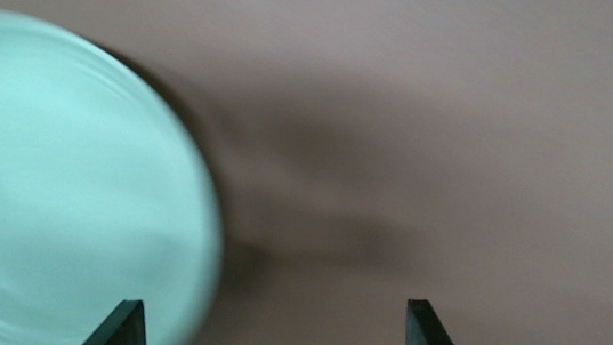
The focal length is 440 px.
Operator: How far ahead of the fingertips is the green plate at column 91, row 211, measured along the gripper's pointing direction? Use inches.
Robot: The green plate at column 91, row 211: 3 in.
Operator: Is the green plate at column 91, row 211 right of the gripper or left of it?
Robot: Left, as far as I can tell.
